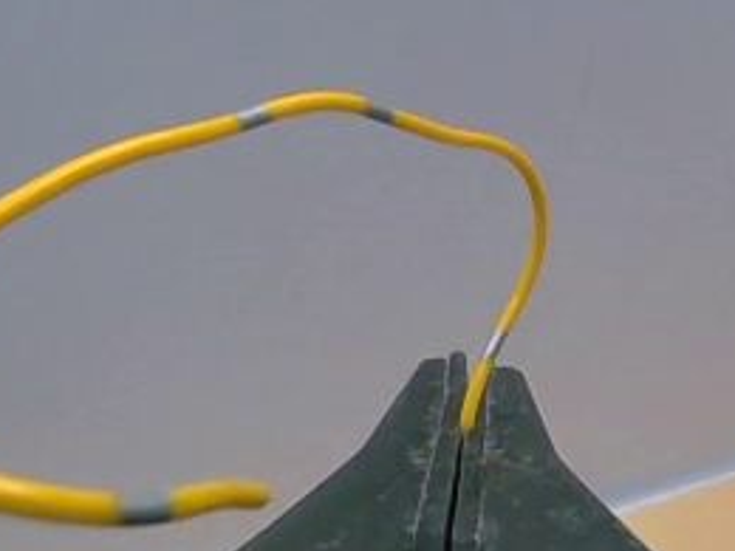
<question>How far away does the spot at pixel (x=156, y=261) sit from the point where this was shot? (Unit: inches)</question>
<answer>24.6 in</answer>
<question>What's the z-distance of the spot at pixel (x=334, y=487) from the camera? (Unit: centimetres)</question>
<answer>10.1 cm</answer>
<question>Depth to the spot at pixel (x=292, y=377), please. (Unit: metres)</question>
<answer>0.682 m</answer>
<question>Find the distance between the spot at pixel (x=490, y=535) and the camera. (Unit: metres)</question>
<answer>0.086 m</answer>
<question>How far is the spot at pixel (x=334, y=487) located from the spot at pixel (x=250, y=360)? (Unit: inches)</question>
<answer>22.5 in</answer>
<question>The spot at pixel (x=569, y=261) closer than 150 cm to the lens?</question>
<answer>yep</answer>
